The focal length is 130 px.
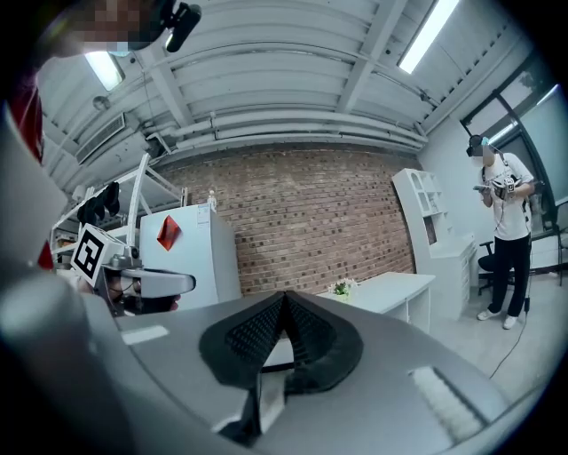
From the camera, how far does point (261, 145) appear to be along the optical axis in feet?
4.944

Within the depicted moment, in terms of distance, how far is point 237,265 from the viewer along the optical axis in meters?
1.107

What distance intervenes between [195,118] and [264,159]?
3.495ft

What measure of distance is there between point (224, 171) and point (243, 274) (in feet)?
3.719

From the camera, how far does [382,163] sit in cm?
164.0

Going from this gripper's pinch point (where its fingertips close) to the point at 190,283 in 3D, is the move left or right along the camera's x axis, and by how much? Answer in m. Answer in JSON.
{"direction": "left", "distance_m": 0.127}

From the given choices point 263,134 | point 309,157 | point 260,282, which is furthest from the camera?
point 309,157

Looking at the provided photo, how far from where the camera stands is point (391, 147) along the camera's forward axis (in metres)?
1.755

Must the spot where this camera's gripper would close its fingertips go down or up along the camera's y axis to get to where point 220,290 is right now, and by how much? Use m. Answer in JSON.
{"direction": "down", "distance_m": 0.287}

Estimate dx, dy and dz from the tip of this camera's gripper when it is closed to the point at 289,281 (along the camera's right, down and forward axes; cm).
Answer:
(4.5, 46.8, 107.7)

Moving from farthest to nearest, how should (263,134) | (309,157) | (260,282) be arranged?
(309,157) > (263,134) > (260,282)

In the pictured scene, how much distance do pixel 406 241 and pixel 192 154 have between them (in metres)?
3.017

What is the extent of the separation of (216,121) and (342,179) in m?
1.501

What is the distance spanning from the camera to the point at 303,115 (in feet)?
3.790

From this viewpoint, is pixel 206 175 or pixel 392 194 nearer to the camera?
pixel 206 175

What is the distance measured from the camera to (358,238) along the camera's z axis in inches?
52.73

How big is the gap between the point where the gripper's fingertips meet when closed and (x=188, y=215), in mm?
741

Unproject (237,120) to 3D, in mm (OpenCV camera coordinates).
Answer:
(-471, -1023, 1071)

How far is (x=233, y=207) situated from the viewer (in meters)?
1.296

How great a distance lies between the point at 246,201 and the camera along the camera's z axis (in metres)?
1.321

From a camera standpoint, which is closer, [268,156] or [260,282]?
[260,282]

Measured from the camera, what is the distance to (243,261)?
118.7cm

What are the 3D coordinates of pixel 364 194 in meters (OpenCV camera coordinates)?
(0.958, -0.376, 1.472)

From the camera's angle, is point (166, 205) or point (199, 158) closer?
point (166, 205)

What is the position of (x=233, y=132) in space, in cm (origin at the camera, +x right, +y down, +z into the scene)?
(-55.7, -99.2, 122.1)

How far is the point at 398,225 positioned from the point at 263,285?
1769 millimetres

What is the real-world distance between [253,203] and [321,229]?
0.738 m
